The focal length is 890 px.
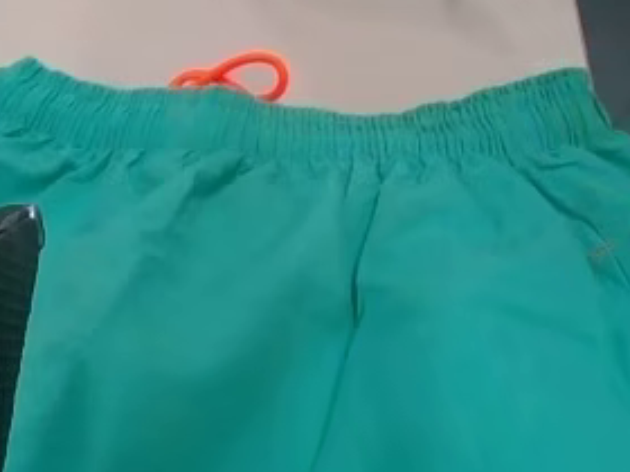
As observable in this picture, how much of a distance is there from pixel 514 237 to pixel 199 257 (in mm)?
95

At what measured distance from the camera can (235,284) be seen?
263mm

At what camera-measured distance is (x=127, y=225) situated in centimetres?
27.9

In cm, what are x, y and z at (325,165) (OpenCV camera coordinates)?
(0.3, -2.3, 29.4)

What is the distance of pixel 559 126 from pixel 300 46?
0.127 metres

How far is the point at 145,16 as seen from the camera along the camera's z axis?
0.393 metres

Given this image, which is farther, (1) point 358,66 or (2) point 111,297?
(1) point 358,66

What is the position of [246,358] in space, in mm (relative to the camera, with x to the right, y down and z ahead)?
(-19, 33, 248)

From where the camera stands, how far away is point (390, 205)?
279 millimetres

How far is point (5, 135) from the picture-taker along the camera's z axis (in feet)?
1.008

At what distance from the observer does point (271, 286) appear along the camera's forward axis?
10.39 inches

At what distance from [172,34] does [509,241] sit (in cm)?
18.8

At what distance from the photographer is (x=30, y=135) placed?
30.8 cm

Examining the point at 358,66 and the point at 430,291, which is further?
the point at 358,66

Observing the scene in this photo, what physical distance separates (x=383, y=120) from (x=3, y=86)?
13.8 cm

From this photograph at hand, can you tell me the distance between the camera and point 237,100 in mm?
308

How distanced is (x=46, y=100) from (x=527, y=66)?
19.1cm

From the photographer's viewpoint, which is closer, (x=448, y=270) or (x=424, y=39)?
(x=448, y=270)

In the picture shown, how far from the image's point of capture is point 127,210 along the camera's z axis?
0.939ft

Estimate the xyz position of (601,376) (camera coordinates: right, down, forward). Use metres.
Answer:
(0.077, 0.038, 0.249)

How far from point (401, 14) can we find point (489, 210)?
14.2 cm
